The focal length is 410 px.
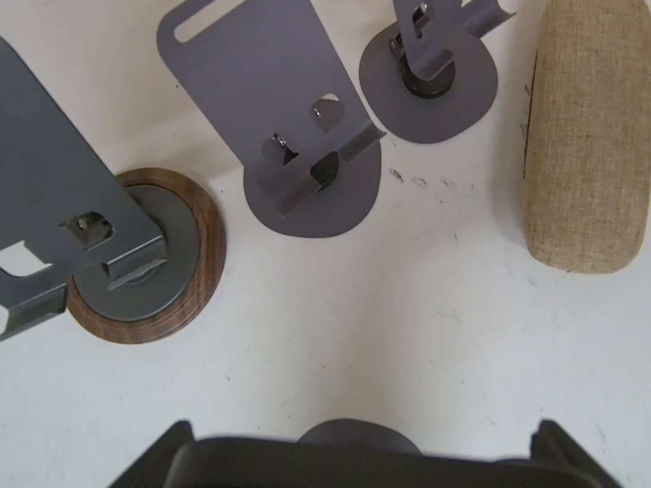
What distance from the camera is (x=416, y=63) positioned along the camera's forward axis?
0.194 metres

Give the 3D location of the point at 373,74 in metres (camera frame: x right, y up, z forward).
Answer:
(0.032, 0.102, 0.254)

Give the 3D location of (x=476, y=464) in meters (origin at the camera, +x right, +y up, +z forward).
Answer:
(0.023, -0.031, 0.061)

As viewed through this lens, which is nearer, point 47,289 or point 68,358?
point 47,289

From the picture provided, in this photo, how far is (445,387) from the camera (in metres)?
0.219

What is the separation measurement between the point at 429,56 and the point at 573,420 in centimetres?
19.2

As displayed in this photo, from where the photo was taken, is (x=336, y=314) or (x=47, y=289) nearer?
(x=47, y=289)

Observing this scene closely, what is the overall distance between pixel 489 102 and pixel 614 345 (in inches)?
5.84

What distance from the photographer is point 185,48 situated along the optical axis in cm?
15.2

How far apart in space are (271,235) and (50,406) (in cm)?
14.7

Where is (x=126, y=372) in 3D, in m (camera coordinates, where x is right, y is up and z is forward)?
(-0.109, -0.066, 0.242)

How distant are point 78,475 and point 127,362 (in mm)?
56

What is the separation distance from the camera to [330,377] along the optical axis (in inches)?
8.95

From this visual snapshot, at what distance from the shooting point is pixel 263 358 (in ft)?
0.767

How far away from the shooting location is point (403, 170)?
243 millimetres

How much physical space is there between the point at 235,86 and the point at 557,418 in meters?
0.220

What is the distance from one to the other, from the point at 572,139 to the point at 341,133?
0.393ft

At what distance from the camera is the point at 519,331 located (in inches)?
8.62

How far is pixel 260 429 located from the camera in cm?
22.7

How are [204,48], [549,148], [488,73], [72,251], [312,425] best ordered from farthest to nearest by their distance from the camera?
[488,73], [312,425], [549,148], [72,251], [204,48]

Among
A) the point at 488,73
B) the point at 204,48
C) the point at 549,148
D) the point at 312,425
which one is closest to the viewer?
the point at 204,48

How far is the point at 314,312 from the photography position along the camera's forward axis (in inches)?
9.25

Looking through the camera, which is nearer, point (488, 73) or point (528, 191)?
point (528, 191)
